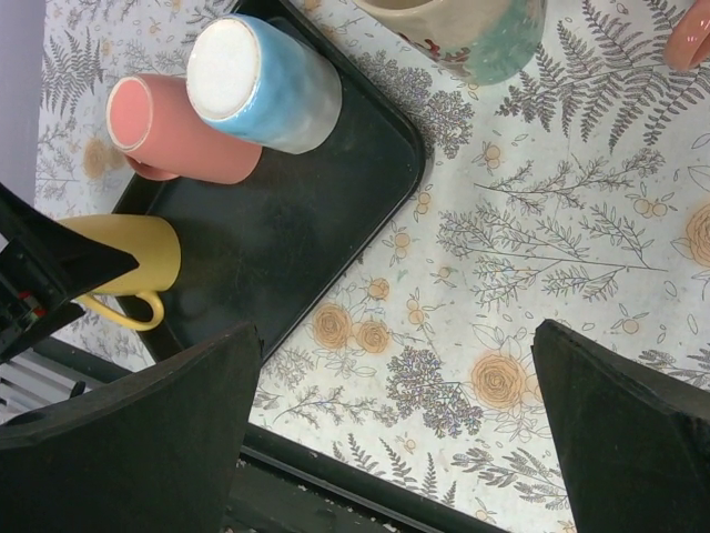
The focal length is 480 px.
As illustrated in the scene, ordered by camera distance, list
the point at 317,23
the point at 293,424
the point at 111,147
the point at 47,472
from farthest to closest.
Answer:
the point at 111,147
the point at 293,424
the point at 317,23
the point at 47,472

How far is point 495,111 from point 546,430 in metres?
0.228

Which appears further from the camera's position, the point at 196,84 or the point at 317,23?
the point at 317,23

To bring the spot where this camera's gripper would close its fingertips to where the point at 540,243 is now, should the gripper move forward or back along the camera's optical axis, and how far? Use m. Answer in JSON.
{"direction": "forward", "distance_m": 0.173}

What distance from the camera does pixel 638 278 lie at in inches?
11.43

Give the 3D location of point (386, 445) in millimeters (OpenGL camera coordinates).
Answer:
(26, -146, -389)

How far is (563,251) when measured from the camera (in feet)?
1.029

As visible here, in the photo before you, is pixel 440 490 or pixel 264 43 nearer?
pixel 264 43

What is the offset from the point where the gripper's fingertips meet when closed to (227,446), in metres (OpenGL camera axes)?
(-0.045, -0.025, 0.026)

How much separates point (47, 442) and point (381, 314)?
13.01 inches

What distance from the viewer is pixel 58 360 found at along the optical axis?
0.633 meters

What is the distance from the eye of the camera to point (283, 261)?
437mm

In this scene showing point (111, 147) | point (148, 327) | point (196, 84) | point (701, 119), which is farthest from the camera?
point (111, 147)

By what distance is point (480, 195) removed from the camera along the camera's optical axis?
1.123 feet

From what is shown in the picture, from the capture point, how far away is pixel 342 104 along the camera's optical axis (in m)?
0.399

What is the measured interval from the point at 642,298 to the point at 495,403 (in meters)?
0.125

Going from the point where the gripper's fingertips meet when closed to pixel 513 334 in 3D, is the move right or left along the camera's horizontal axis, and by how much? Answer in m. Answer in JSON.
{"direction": "right", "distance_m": 0.100}

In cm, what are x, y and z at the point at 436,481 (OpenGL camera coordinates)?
(6.4, -16.8, -36.7)

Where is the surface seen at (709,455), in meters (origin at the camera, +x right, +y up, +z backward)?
(0.048, -0.026, -0.060)

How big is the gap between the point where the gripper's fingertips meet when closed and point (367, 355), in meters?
0.253

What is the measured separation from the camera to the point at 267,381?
452 millimetres

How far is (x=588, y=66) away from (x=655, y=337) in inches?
7.12

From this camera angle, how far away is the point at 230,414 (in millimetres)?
125

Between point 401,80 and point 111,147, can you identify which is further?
point 111,147

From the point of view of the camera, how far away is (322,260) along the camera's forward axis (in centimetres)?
41.5

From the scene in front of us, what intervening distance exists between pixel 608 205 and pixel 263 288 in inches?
11.67

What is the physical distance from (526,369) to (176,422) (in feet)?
0.928
